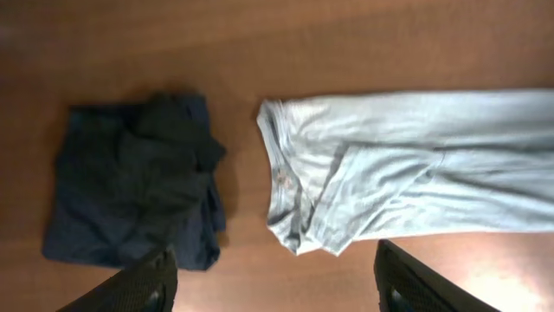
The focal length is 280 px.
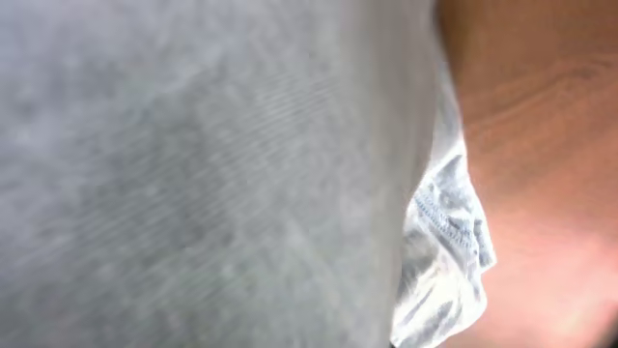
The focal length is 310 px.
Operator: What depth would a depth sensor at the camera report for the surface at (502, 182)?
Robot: About 245 mm from the camera.
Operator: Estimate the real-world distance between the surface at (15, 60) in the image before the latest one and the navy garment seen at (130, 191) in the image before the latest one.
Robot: About 336 mm apart.
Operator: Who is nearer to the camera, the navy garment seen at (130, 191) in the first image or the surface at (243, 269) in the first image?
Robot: It's the navy garment seen at (130, 191) in the first image.
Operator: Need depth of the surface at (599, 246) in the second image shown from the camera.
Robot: Around 342 mm.
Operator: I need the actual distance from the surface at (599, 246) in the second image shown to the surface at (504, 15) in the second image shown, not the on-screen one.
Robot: They're about 285 mm apart.
